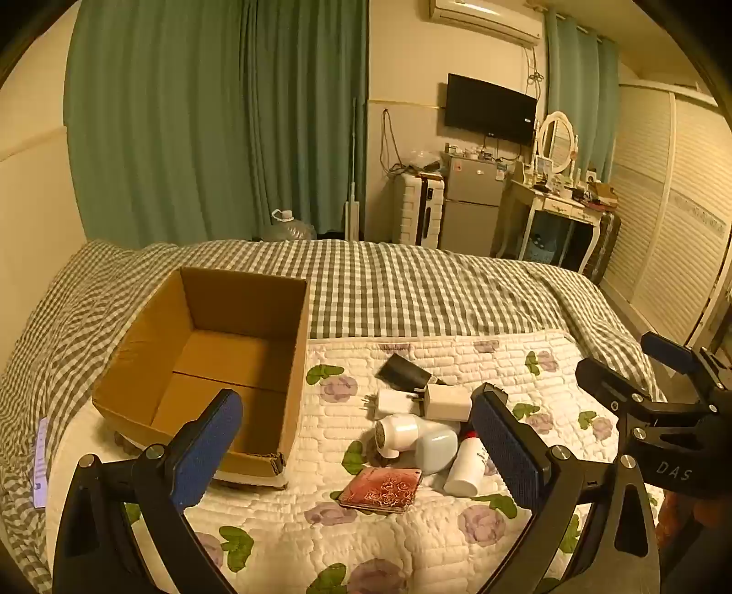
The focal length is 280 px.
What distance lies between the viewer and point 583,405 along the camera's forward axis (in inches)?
12.16

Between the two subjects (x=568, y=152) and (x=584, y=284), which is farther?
(x=568, y=152)

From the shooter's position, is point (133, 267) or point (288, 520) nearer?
point (288, 520)

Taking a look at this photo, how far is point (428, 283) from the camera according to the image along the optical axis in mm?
481

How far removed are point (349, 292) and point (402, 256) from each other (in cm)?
15.6

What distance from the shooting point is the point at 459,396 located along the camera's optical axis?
0.298 m

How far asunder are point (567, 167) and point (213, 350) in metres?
2.581

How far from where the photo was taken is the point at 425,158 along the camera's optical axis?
61.55 inches

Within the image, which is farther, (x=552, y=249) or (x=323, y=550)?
(x=552, y=249)

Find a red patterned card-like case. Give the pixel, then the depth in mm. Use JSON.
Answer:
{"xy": [382, 490], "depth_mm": 225}

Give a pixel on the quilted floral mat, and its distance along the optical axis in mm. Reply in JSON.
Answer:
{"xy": [411, 538], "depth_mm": 162}

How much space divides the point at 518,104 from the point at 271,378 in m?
2.348

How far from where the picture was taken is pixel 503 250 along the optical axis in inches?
81.51

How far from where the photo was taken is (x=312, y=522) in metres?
0.191

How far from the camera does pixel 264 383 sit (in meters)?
0.326

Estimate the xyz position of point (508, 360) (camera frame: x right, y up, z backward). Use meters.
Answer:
(0.233, -0.072, -0.379)

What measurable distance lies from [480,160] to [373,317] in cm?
165.1

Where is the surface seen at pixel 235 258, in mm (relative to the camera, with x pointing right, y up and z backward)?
(-242, 110, -530)

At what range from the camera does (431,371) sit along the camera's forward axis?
1.244ft
